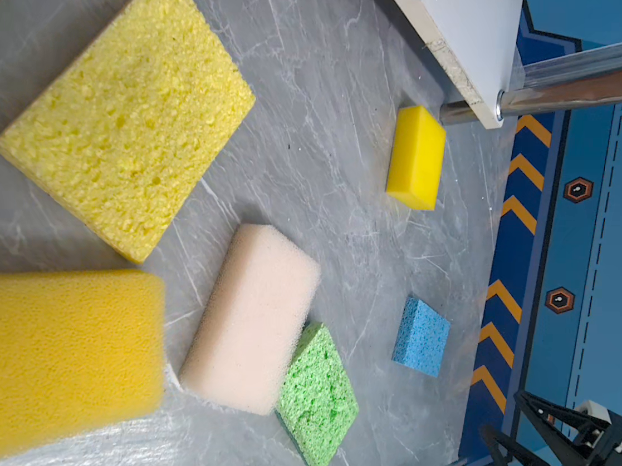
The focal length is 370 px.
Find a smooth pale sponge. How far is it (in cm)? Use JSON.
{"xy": [249, 331], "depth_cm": 24.5}
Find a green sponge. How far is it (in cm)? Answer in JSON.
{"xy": [316, 408], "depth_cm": 32.2}
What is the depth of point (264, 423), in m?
0.305
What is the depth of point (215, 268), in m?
0.249
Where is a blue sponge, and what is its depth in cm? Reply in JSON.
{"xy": [423, 327], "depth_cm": 47.2}
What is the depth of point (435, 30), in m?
0.299
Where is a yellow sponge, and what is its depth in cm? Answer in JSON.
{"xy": [118, 139], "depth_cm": 18.0}
